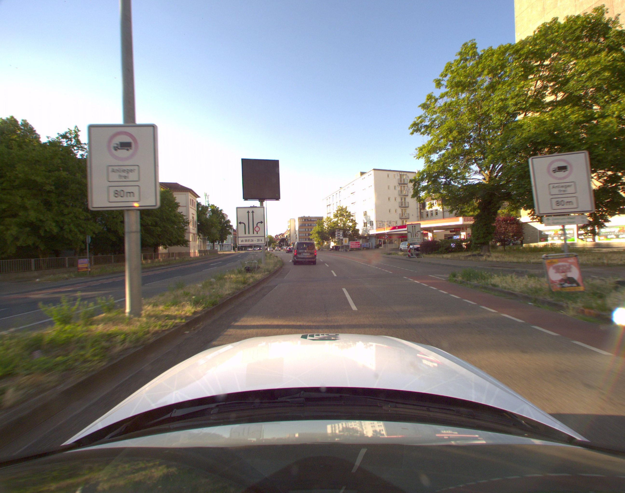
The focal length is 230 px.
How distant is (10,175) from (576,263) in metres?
35.2

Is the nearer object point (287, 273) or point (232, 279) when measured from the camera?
point (232, 279)

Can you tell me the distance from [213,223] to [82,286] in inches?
1624

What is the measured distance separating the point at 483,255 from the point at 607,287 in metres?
12.8

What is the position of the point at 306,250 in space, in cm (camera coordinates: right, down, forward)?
(-85, 41, 1831)

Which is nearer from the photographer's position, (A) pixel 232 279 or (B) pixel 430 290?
(B) pixel 430 290

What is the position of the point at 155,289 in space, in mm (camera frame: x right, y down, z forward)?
(-6226, 1703, 9002)

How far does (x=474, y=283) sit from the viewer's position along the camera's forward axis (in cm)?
838

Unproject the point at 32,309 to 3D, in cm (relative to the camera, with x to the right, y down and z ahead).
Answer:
(-819, 184, 674)

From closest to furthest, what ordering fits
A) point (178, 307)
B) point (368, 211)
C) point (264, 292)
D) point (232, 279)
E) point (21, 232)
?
point (178, 307) → point (264, 292) → point (232, 279) → point (21, 232) → point (368, 211)

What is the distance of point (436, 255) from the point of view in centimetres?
2211

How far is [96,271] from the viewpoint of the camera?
58.5 ft

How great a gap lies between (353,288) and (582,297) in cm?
562

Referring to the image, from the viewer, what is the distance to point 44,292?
10015 mm

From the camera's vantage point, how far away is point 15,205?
628 inches

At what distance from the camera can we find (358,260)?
22056mm

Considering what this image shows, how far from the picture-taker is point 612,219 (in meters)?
25.0

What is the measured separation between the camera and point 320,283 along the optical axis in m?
9.33

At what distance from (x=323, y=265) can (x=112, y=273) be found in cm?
1631

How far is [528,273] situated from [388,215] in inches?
1906

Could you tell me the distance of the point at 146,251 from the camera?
3876 centimetres

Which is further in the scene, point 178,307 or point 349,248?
point 349,248

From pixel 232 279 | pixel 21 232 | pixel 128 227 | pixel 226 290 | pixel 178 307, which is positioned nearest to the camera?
pixel 178 307
